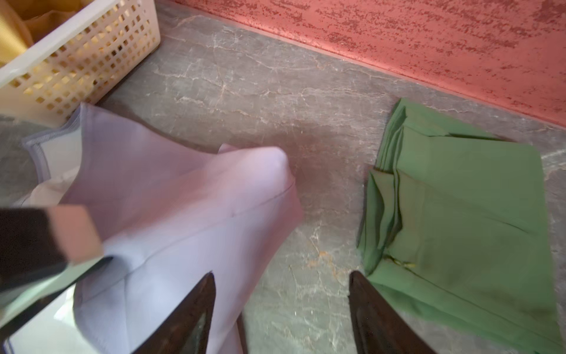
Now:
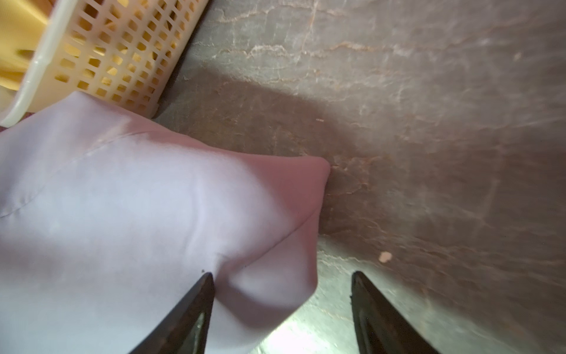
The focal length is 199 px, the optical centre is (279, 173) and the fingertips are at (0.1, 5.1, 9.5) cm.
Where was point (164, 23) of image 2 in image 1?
[110, 63]
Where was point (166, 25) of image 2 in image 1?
[111, 65]
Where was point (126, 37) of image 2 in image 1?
[78, 67]
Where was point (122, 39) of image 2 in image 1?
[75, 68]
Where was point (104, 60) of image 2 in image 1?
[54, 78]
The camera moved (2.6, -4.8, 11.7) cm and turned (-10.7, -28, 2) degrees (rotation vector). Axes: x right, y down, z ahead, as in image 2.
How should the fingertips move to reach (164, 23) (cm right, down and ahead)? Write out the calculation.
In image 1: (110, 63)
Lens distortion: small
Corrected for the turn = (110, 63) rotated by (10.7, 28, -2) degrees = (223, 47)
Parallax in x = 223 - 164 = 59 px
Pixels from centre = 223 - 279 = -56 px
Depth = (focal length * move right - pixels from centre * move ahead) / parallax = (199 * 2.6 - (-56) * 11.7) / 59 = (517.4 - (-655.2)) / 59 = 1172.6 / 59 = 19.9 cm
Right of the camera ~ -11.6 cm
Down from the camera ~ -14.1 cm
From the fingertips = (right, down, depth) - fingertips = (-11.6, -14.1, 19.9) - (0.1, 5.1, 9.5) = (-11.7, -19.2, 10.4) cm
Between the fingers? no
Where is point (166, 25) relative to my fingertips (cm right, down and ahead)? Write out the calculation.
In image 1: (111, 65)
Lens distortion: small
Corrected for the turn = (111, 65) rotated by (10.7, 28, -2) degrees = (224, 49)
Parallax in x = 224 - 166 = 58 px
Pixels from centre = 224 - 279 = -55 px
Depth = (focal length * move right - pixels from centre * move ahead) / parallax = (199 * 2.6 - (-55) * 11.7) / 58 = (517.4 - (-643.5)) / 58 = 1160.9 / 58 = 20.0 cm
Right of the camera ~ -11.5 cm
Down from the camera ~ -13.9 cm
From the fingertips = (right, down, depth) - fingertips = (-11.5, -13.9, 20.0) - (0.1, 5.1, 9.5) = (-11.6, -19.0, 10.5) cm
Between the fingers? no
